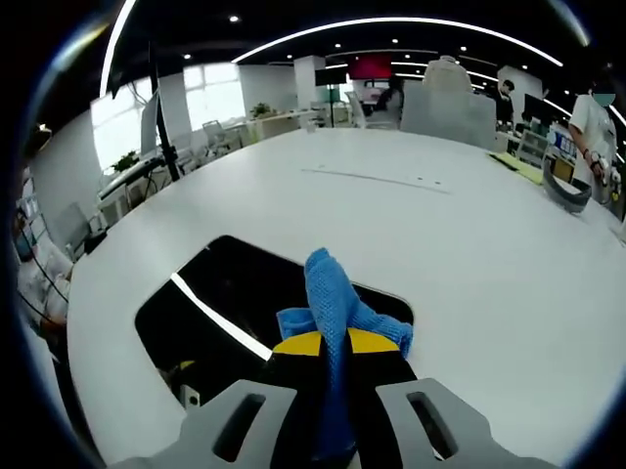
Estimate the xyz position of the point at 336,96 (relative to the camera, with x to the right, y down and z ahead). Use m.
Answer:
(0.212, -2.652, 3.131)

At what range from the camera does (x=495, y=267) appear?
0.519 ft

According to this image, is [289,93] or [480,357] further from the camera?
[289,93]

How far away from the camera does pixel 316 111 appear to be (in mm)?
3396

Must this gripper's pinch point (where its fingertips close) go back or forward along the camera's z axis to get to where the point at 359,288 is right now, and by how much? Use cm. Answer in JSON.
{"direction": "forward", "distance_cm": 2.9}

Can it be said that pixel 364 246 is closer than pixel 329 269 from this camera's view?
No

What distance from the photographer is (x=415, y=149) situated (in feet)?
1.720

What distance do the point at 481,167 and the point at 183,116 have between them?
5.266m

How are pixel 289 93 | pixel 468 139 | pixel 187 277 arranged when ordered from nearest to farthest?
1. pixel 187 277
2. pixel 468 139
3. pixel 289 93

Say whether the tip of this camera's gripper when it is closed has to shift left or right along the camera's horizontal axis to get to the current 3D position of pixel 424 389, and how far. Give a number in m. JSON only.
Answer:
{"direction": "right", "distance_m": 0.021}

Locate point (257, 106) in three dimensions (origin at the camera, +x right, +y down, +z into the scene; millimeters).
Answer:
(-1340, -2640, 3313)

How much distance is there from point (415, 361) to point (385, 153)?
1.570 ft

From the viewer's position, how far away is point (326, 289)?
120 millimetres

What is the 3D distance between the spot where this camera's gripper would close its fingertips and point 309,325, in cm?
2.3

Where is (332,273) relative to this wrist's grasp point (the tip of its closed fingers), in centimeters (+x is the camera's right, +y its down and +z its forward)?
(-0.7, -3.4, 0.3)

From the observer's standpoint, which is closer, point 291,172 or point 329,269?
point 329,269

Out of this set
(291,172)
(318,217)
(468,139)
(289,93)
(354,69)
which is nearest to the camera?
(318,217)

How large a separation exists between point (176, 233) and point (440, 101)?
1062mm

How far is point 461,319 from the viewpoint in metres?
0.125

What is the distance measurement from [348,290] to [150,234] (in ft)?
1.200

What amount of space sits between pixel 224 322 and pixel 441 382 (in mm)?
162

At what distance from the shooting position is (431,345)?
0.115 m

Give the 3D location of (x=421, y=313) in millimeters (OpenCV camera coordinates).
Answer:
(72, 55, 137)

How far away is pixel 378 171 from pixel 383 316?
0.319m

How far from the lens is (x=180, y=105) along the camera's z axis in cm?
302.0

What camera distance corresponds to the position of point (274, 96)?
4.901m

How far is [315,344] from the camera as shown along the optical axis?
0.088 metres
